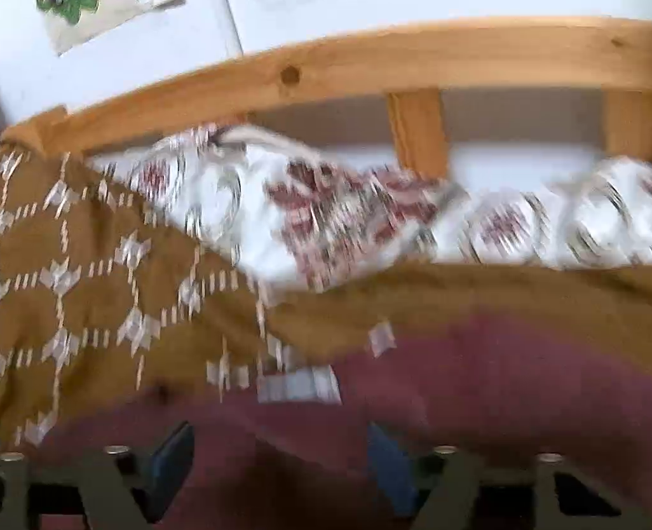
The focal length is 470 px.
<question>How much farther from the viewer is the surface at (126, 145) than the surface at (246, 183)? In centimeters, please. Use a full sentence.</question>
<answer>The extra depth of the surface at (126, 145) over the surface at (246, 183) is 11.3 cm.</answer>
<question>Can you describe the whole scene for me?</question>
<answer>A wooden rail runs across the top in front of a pale wall, with white fabric printed in dark red and grey patterns lying below it. Brown cloth with a pale woven-looking pattern and a plain maroon area fill much of the view. Two dark gripper fingers reach in from the bottom edge, and the picture is somewhat blurry.</answer>
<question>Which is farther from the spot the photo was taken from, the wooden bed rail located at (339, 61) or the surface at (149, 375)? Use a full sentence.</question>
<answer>In this photo, of the wooden bed rail located at (339, 61) and the surface at (149, 375), the more distant one is the wooden bed rail located at (339, 61).</answer>
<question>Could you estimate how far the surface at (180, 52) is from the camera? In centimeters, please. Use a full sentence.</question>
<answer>The surface at (180, 52) appears at a camera distance of 51.5 cm.</answer>
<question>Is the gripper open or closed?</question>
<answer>The gripper is open, with a wide gap between its two fingers.</answer>
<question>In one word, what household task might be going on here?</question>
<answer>Bedmaking</answer>
